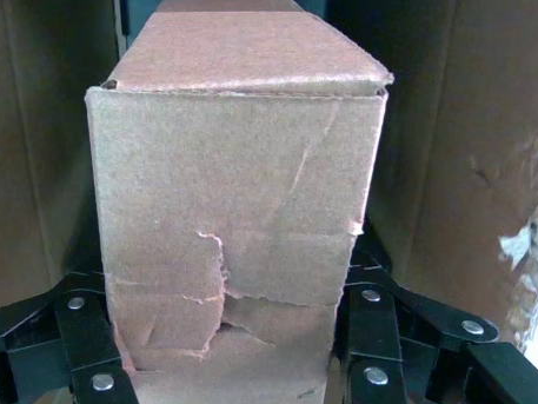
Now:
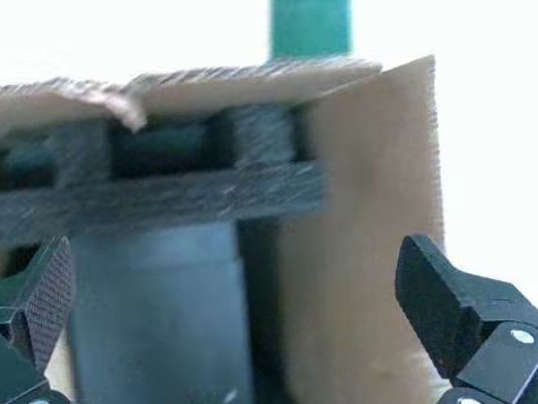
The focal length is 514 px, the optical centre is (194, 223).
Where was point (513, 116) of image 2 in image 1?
out of view
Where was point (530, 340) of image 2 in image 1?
on the gripper
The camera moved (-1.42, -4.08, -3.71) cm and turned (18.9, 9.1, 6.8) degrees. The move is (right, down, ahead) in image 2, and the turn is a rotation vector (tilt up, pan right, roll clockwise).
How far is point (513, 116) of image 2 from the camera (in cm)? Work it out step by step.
Same point in image 1: out of view, so can't triangulate
Depth by eye ≈ 47.8 cm
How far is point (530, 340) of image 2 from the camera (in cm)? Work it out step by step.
Same point in image 1: it moves with the camera, so can't triangulate
Depth by eye ≈ 10.3 cm
